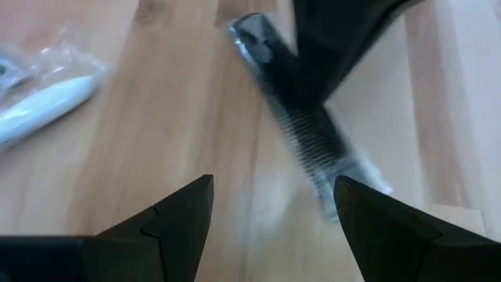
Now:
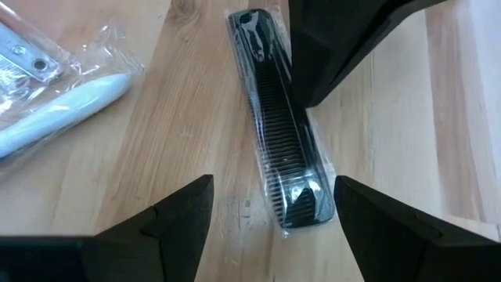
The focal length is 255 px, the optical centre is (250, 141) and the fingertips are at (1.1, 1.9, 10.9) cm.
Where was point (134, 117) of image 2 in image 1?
[102, 119]
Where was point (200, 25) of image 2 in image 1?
[169, 24]
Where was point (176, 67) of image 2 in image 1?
[145, 67]
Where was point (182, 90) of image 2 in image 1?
[152, 90]
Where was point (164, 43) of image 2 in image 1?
[132, 43]
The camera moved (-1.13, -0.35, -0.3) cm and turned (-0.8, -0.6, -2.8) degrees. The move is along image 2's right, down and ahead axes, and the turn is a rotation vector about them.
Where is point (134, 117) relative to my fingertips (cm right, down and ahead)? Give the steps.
Same point in image 1: (102, 119)
Lens distortion: small
Without the rotation = (102, 119) rotated by (0.8, 0.6, 2.8) degrees = (107, 108)
Disparity in x = 107 − 134 = -27 px
Pixels from centre = 107 − 250 = -143 px
Depth = (focal length × move right − pixels from centre × move ahead) / disparity = (255 × (-1.13) − (-143) × (-0.3)) / (-27) = (-288.15 − 42.9) / (-27) = -331.05 / (-27) = 12.3 cm
Right of the camera = (x − centre x) × depth / focal length = (134 − 250) × 12.3 / 255 = -5.6 cm
Down from the camera = (y − centre y) × depth / focal length = (117 − 141) × 12.3 / 255 = -1.2 cm
Offset = (right, down, depth) − fingertips = (-5.6, -1.2, 12.3) − (1.1, 1.9, 10.9) = (-6.7, -3.1, 1.4) cm
Is that point where the fingertips would close? no
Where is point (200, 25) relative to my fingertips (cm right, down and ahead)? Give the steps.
Same point in image 1: (169, 24)
Lens distortion: small
Without the rotation = (169, 24) rotated by (0.8, 0.6, 2.8) degrees = (177, 16)
Disparity in x = 177 − 200 = -23 px
Pixels from centre = 177 − 250 = -73 px
Depth = (focal length × move right − pixels from centre × move ahead) / disparity = (255 × (-1.13) − (-73) × (-0.3)) / (-23) = (-288.15 − 21.9) / (-23) = -310.05 / (-23) = 13.5 cm
Right of the camera = (x − centre x) × depth / focal length = (200 − 250) × 13.5 / 255 = -2.6 cm
Down from the camera = (y − centre y) × depth / focal length = (25 − 141) × 13.5 / 255 = -6.1 cm
Offset = (right, down, depth) − fingertips = (-2.6, -6.1, 13.5) − (1.1, 1.9, 10.9) = (-3.7, -8.0, 2.6) cm
Is that point where the fingertips would close? no
